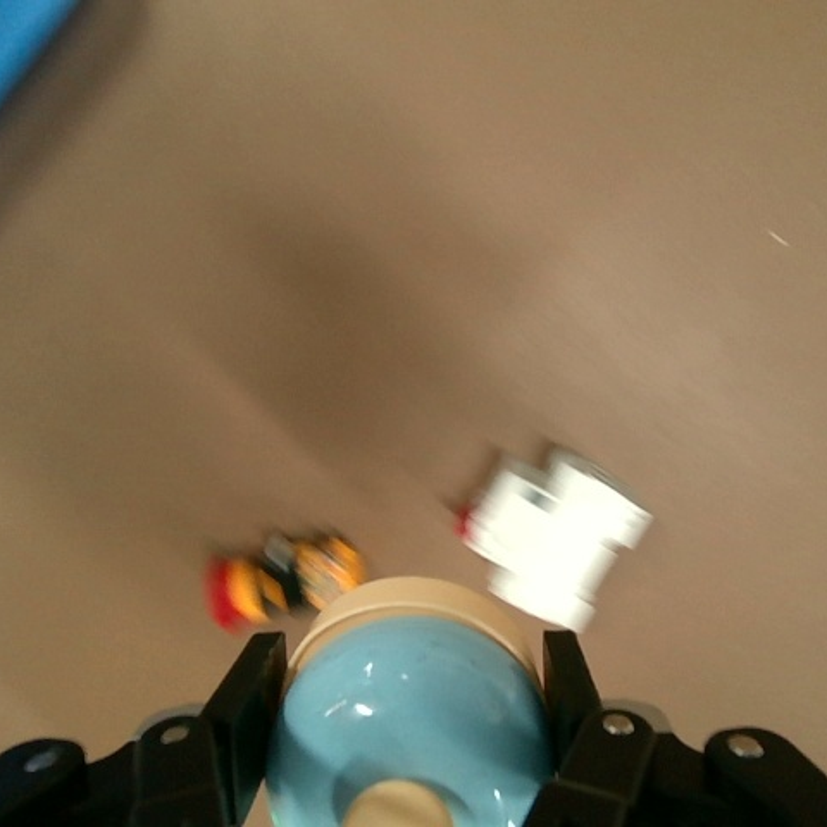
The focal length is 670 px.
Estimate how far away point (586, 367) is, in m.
0.34
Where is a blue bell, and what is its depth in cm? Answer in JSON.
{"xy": [402, 722], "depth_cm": 12.2}
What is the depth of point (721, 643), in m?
0.37
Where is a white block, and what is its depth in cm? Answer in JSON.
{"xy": [555, 540], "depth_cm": 32.5}
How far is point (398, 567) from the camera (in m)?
0.37
